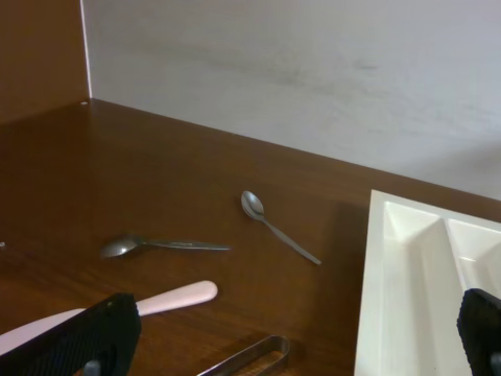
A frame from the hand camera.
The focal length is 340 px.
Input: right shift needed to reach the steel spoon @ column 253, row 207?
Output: No.
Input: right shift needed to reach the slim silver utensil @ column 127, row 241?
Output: No.
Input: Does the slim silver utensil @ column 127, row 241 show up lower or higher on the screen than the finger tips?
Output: Higher.
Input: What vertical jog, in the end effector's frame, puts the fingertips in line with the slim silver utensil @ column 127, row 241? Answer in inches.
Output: 5.1 inches down.
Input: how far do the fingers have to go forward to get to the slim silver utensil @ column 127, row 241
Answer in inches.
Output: 8.5 inches.
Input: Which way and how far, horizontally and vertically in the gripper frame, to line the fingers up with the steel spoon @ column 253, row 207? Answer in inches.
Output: 2.5 inches left, then 5.4 inches down.
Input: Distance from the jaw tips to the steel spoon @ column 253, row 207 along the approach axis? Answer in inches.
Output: 12.0 inches.
